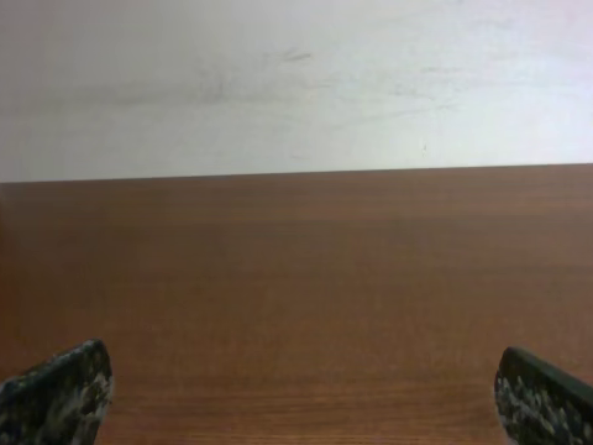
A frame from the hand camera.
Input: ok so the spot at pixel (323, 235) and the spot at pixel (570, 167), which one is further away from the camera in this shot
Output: spot at pixel (570, 167)
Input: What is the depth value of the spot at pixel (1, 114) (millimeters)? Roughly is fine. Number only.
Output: 613
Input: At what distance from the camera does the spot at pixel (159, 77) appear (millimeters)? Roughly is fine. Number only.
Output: 570
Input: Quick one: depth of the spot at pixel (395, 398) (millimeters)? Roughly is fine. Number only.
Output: 275
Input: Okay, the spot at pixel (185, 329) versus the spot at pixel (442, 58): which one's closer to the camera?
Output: spot at pixel (185, 329)
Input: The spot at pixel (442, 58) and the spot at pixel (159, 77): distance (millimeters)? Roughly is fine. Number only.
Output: 391
